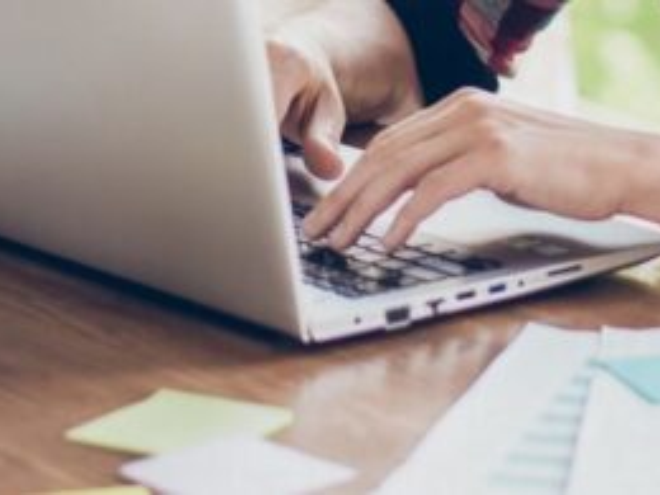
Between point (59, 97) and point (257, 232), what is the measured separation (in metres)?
0.15

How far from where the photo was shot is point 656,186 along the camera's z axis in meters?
1.47

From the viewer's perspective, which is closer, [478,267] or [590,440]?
[590,440]

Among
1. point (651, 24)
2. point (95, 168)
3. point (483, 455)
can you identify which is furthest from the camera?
point (651, 24)

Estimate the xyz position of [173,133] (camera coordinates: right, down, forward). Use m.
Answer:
(-0.07, -0.05, 1.35)

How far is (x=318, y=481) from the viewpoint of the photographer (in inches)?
45.4

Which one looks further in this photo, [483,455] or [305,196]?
[305,196]

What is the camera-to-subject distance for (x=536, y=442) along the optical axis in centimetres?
120

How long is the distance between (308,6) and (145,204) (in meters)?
0.55

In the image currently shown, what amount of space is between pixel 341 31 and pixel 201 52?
59 cm

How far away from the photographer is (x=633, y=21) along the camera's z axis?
3.46 m

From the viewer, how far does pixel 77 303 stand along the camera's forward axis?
1434 millimetres

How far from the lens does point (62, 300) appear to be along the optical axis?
56.6 inches

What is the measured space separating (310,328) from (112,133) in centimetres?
14

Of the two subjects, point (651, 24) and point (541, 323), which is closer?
point (541, 323)

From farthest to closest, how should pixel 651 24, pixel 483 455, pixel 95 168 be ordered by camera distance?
pixel 651 24, pixel 95 168, pixel 483 455

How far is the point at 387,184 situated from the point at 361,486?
1.12ft

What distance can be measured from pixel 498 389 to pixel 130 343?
18 cm

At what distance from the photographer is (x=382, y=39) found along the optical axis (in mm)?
1898

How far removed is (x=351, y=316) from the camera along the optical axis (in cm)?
134

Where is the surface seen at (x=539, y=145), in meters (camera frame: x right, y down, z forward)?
(0.10, -0.05, 1.49)

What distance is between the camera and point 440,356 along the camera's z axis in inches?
52.2

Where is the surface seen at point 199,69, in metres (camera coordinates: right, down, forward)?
(-0.06, -0.08, 1.30)
